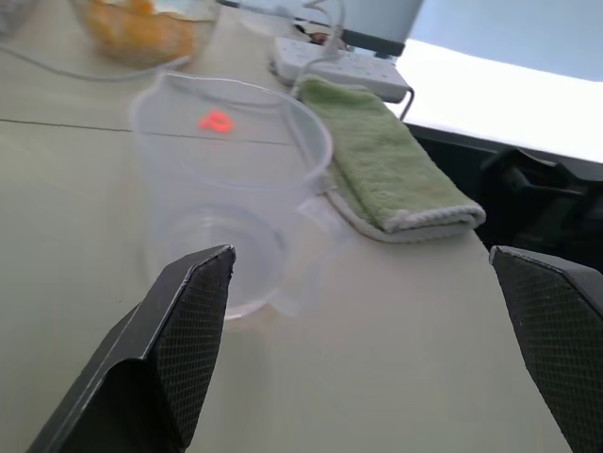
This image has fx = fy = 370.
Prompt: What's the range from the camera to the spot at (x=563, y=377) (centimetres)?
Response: 7.0 cm

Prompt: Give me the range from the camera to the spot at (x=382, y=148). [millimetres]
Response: 391 mm

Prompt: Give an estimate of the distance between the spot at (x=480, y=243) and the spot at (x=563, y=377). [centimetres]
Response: 30.8 cm

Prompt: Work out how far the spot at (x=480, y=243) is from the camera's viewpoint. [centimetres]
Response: 35.2 cm

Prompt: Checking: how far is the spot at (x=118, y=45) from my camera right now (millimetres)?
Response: 369 mm

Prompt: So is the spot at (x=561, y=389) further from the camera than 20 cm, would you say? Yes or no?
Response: no

